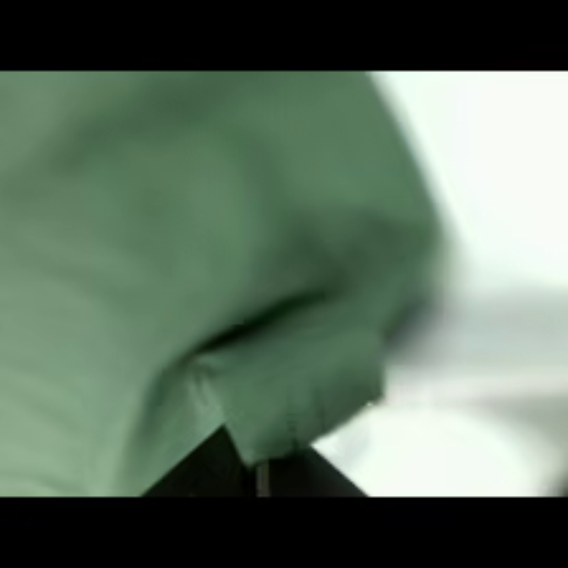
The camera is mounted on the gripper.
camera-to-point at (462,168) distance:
12.1 centimetres.
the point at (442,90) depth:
11.4 centimetres.
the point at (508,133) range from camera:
11.3 centimetres.
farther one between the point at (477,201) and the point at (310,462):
The point at (310,462).
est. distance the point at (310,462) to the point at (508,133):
8.8 centimetres.
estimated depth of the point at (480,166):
11.8 centimetres.
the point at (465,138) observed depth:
11.7 centimetres.
